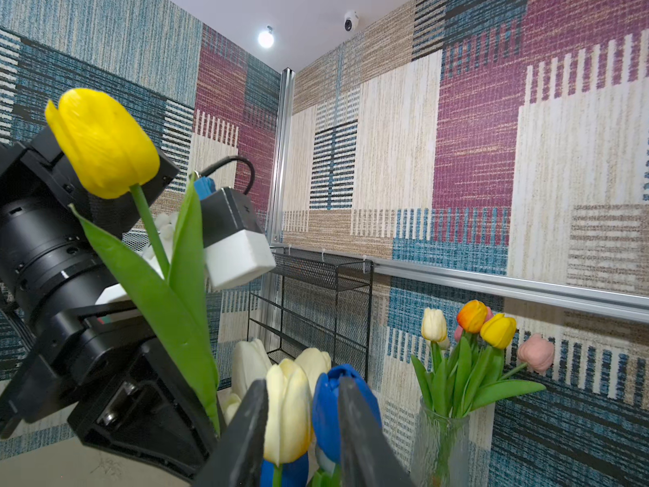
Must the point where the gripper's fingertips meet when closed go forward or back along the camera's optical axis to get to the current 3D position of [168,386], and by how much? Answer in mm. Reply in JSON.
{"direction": "forward", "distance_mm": 43}

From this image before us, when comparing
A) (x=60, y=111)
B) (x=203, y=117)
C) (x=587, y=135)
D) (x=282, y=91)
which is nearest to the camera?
(x=60, y=111)

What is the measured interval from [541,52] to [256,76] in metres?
0.701

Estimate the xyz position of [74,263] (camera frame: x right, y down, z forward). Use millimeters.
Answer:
(-150, 12, 152)

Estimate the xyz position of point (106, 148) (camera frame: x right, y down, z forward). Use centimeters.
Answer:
(-9.9, -4.1, 11.6)

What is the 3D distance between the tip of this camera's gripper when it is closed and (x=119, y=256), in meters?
0.089

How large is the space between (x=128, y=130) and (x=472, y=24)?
64.9 cm

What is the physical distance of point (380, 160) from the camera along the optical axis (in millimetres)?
664

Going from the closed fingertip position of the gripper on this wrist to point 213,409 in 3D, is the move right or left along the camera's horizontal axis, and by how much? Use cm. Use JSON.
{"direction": "left", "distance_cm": 5.4}

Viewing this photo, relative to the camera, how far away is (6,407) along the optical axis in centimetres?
11.5

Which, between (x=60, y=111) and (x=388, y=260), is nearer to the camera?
(x=60, y=111)

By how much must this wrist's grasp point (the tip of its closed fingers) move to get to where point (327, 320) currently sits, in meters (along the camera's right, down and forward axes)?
(0.013, 0.146, 0.658)

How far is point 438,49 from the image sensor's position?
57.7 centimetres

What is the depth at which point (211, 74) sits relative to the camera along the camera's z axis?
0.730 metres

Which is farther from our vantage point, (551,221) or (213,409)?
(551,221)

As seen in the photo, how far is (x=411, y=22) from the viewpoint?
621 mm

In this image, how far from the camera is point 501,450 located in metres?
0.493

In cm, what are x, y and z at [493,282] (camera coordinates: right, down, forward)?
(27.2, 5.9, 47.2)

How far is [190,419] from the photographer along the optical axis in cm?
14.0

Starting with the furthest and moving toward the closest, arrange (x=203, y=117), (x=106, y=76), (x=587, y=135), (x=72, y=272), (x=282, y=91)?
(x=282, y=91), (x=203, y=117), (x=106, y=76), (x=587, y=135), (x=72, y=272)

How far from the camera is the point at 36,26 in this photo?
18.66 inches

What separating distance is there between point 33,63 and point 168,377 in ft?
2.296

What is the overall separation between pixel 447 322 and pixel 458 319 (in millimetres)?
149

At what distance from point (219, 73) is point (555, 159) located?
2.586 feet

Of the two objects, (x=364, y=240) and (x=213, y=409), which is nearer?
(x=213, y=409)

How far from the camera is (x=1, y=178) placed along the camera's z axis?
15.2 cm

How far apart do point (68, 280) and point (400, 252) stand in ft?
1.884
